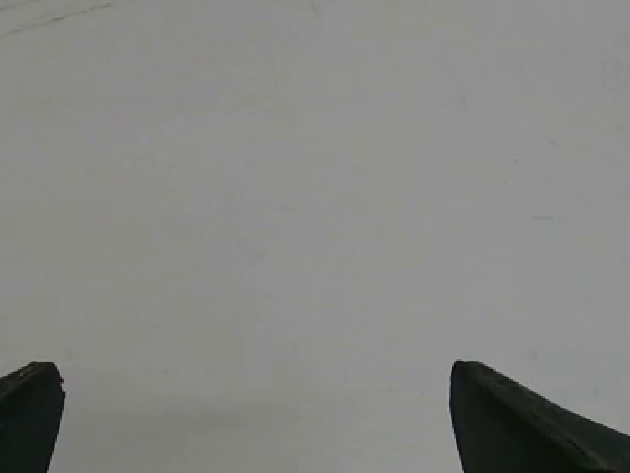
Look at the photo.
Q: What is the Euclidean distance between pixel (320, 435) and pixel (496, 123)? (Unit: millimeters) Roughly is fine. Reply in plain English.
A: The vector from pixel (320, 435) to pixel (496, 123) has a length of 226 mm.
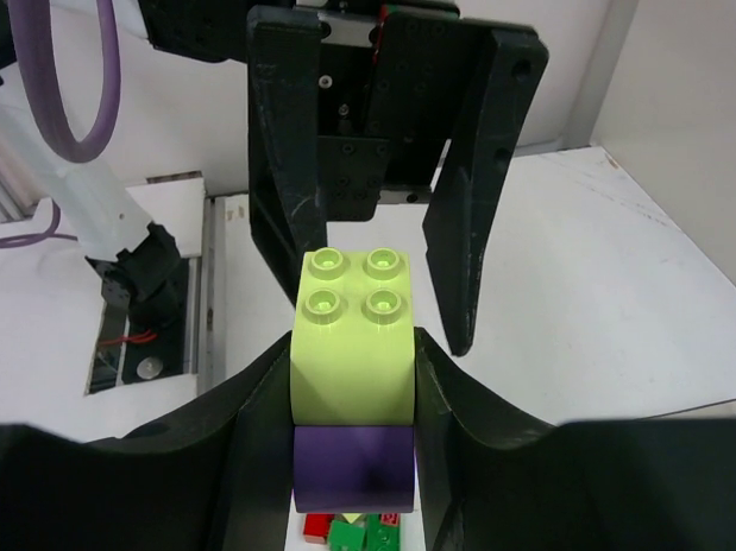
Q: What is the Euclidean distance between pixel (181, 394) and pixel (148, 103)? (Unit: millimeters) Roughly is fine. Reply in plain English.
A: The vector from pixel (181, 394) to pixel (148, 103) has a length of 455 mm.
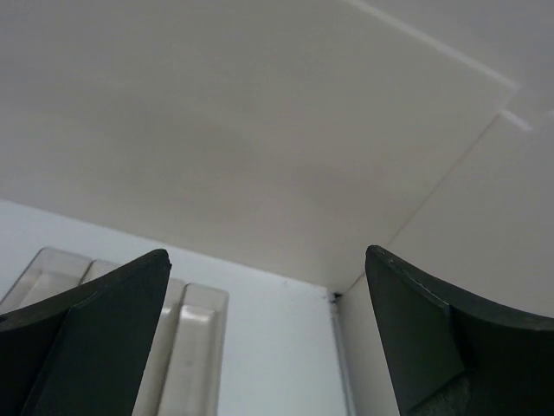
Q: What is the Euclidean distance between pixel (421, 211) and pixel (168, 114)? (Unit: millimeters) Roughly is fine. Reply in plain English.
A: The vector from pixel (421, 211) to pixel (168, 114) has a length of 498 mm.
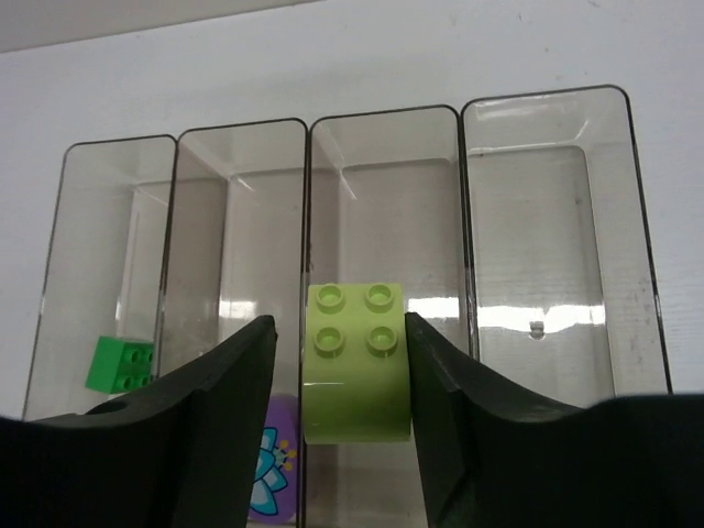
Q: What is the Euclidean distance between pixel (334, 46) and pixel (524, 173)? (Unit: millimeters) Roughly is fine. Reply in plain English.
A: The vector from pixel (334, 46) to pixel (524, 173) has a length of 161 mm.
